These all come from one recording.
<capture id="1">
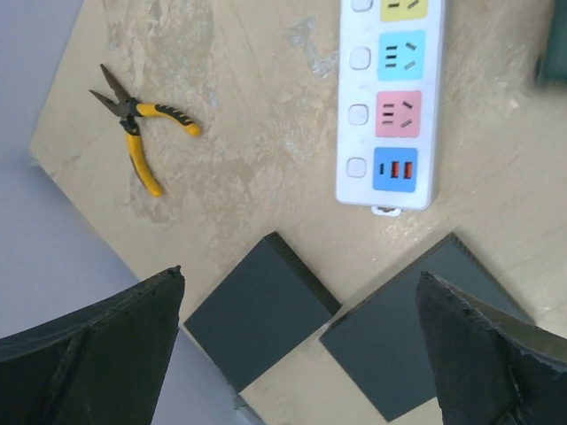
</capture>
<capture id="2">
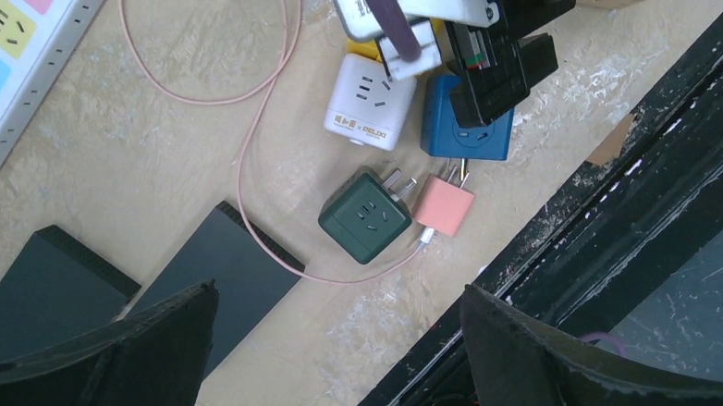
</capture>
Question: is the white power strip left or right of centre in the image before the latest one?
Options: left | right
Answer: right

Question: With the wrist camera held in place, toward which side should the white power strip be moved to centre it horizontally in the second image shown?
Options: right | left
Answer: right

